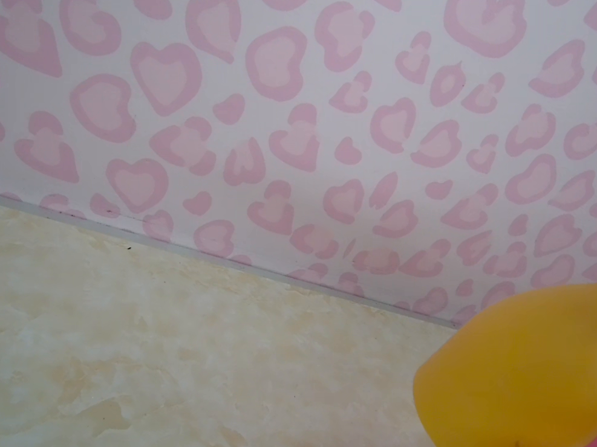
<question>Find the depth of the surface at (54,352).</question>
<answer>13.7 in or so.</answer>
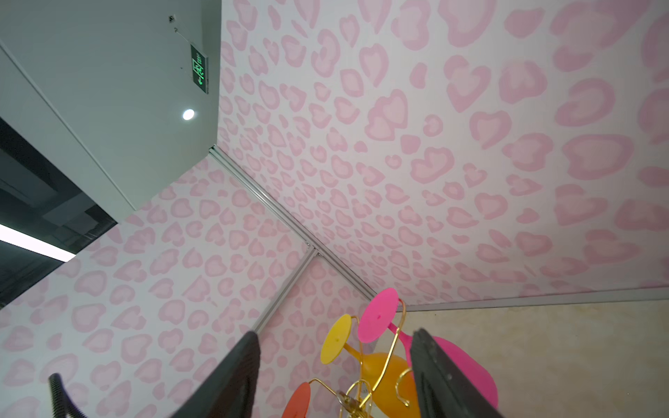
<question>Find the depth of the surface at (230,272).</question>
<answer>32.9 in or so.</answer>
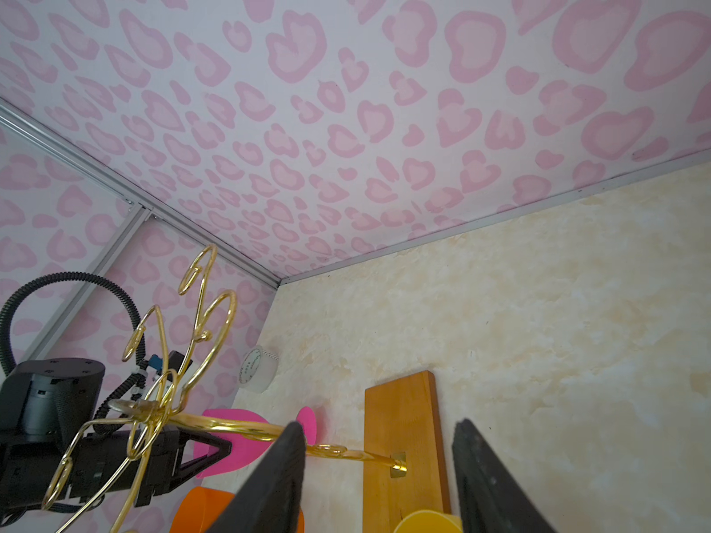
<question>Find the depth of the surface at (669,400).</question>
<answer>10.2 in or so.</answer>
